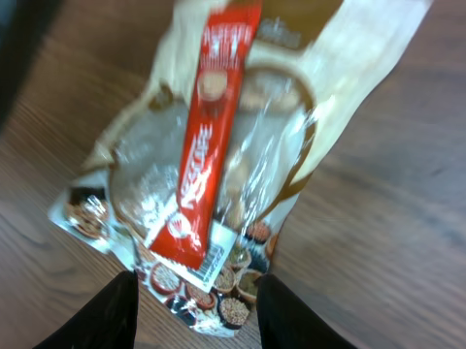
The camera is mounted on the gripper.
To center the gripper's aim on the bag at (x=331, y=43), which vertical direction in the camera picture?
up
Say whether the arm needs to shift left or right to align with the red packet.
left
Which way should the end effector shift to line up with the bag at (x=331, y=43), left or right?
right
